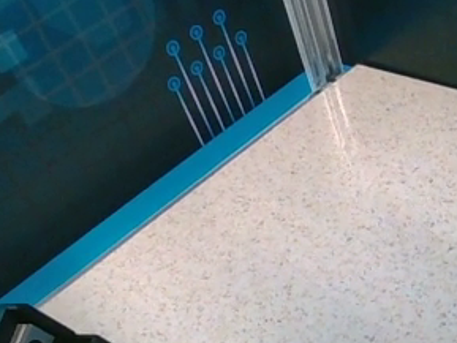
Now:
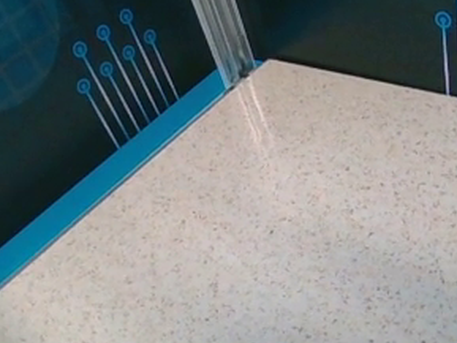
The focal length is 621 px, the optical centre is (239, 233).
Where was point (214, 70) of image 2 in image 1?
[301, 73]
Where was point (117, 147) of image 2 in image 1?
[202, 145]
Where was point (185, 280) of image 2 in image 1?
[260, 280]
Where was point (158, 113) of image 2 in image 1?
[244, 113]
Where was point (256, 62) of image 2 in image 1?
[345, 67]
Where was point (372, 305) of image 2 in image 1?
[447, 321]
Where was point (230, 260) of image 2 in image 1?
[305, 263]
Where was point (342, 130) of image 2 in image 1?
[428, 141]
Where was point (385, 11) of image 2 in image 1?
out of view
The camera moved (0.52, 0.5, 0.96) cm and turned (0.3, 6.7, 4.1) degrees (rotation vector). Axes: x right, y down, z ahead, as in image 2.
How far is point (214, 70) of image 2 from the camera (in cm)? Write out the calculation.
Match in image 1: (301, 73)
Lens distortion: small
Without the rotation = (301, 73) rotated by (-0.3, -6.7, -4.1) degrees = (217, 76)
Disparity in y = 76 - 70 = 6 px, too small to triangulate
Depth by eye ~ 87.2 cm
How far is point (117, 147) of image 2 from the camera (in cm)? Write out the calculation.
Match in image 1: (202, 145)
Lens distortion: small
Without the rotation = (202, 145) rotated by (-0.3, -6.7, -4.1) degrees = (122, 153)
Disparity in y = 153 - 147 = 6 px, too small to triangulate
Depth by eye ~ 80.2 cm
